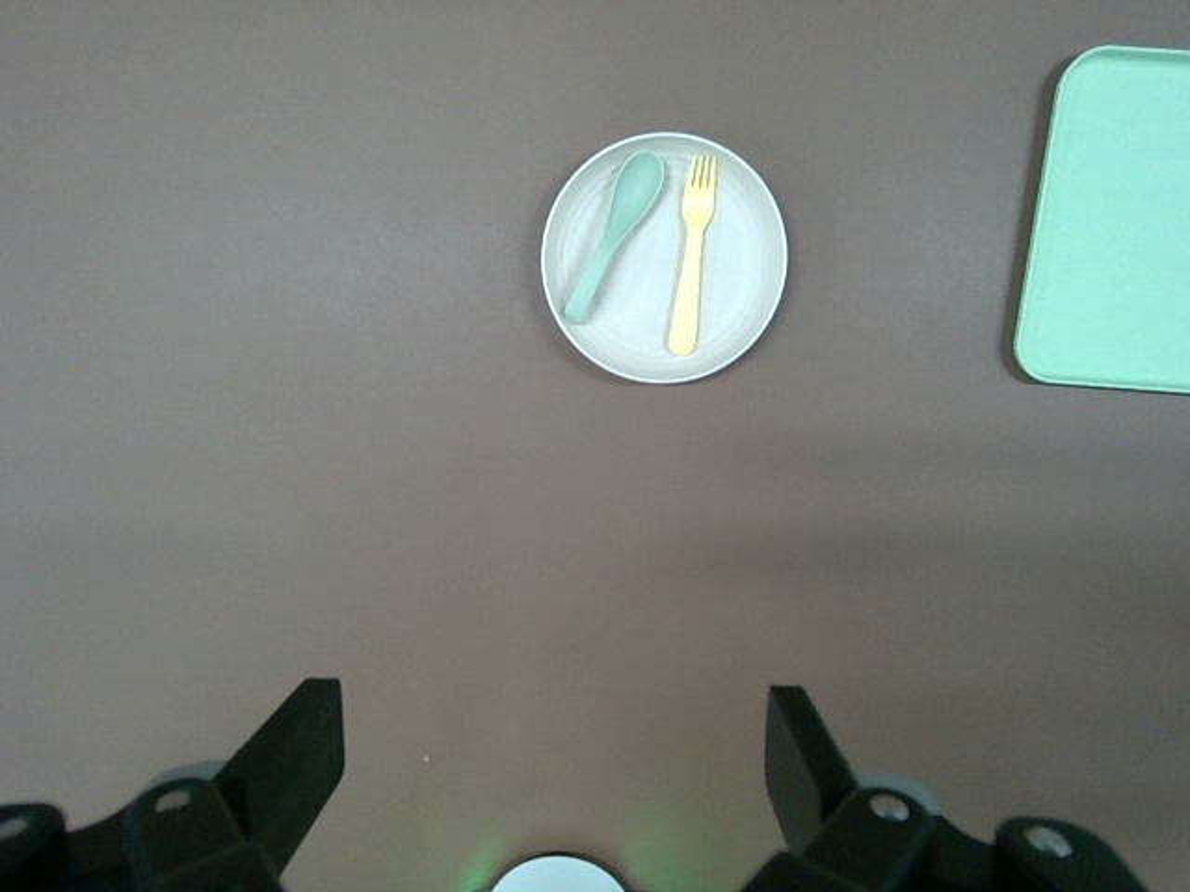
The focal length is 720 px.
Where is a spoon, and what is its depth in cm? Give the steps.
Location: (642, 175)
Opposite edges: (583, 323), (650, 153)
Size in the image = sqrt((650 - 583)**2 + (323 - 153)**2) = 183 px
True size ~ 14.6 cm
Depth = focal length * true size / size in the image = 720 * 14.6 / 183 = 57.4 cm
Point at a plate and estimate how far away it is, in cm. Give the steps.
Location: (746, 251)
Opposite edges: (608, 368), (720, 145)
Size in the image = sqrt((720 - 608)**2 + (368 - 145)**2) = 250 px
True size ~ 20.1 cm
Depth = focal length * true size / size in the image = 720 * 20.1 / 250 = 57.9 cm
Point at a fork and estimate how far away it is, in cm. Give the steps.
Location: (703, 171)
Opposite edges: (682, 356), (703, 156)
Size in the image = sqrt((703 - 682)**2 + (356 - 156)**2) = 201 px
True size ~ 16.2 cm
Depth = focal length * true size / size in the image = 720 * 16.2 / 201 = 58.0 cm
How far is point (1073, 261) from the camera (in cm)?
59.9
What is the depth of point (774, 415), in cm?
62.9
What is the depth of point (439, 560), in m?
0.65
